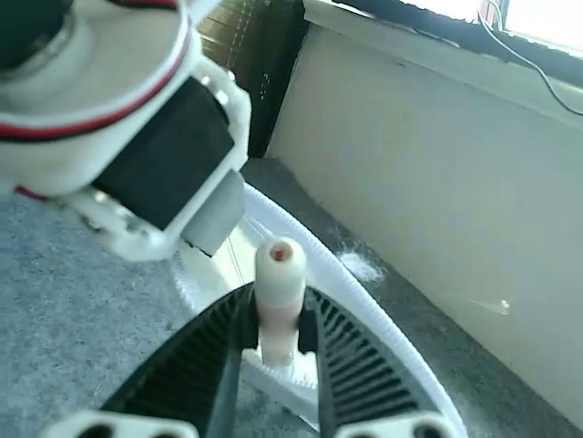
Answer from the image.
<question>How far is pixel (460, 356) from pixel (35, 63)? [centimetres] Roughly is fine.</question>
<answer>44</answer>
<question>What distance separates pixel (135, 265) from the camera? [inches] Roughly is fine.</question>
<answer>15</answer>
